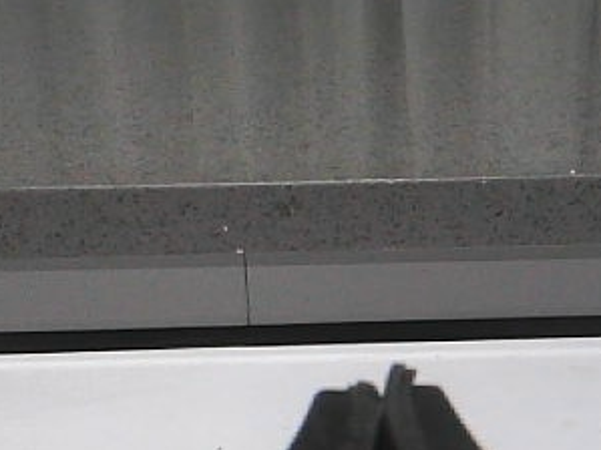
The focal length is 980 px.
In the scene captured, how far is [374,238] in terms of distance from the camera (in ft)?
1.707

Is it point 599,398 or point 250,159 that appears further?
point 250,159

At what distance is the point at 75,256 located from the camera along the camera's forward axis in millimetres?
536

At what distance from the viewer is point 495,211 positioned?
1.672 feet

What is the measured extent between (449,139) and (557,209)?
92mm

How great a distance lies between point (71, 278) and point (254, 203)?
0.113 m

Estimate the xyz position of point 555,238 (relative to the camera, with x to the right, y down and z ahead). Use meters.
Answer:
(0.135, 0.007, 0.513)

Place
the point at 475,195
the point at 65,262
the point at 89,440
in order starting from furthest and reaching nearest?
the point at 65,262
the point at 475,195
the point at 89,440

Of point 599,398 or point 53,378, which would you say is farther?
point 53,378

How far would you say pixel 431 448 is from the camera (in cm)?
9.9

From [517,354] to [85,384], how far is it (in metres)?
0.228

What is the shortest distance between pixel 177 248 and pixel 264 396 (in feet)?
0.304

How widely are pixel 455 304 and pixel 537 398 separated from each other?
0.082 metres

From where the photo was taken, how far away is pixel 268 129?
1.998 ft

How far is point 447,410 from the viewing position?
4.35 inches

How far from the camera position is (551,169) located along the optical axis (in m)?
0.514

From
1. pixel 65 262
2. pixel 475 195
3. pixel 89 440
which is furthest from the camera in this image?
pixel 65 262

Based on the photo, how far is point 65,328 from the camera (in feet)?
1.853

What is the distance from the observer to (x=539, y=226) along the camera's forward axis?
51.1 cm

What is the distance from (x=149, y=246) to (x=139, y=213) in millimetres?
19

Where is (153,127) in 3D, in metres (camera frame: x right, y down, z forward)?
(-0.091, -0.061, 0.625)

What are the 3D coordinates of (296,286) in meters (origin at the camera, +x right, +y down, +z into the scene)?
(-0.002, 0.034, 0.548)

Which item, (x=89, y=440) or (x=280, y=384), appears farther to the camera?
(x=280, y=384)
